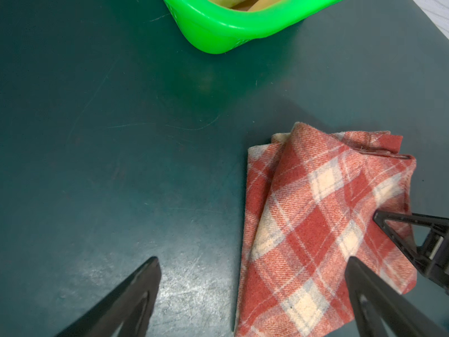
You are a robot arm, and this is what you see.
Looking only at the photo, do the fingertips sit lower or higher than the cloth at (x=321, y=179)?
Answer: lower
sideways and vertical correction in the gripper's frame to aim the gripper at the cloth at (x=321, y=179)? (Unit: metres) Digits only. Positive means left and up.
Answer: [-0.078, -0.021]
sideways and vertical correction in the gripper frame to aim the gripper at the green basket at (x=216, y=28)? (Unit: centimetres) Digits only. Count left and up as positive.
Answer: [2.2, 10.6]
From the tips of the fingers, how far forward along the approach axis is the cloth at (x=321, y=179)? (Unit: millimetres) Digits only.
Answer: 118
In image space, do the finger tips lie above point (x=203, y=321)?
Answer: yes
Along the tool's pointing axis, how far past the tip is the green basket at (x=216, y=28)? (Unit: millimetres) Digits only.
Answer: 86
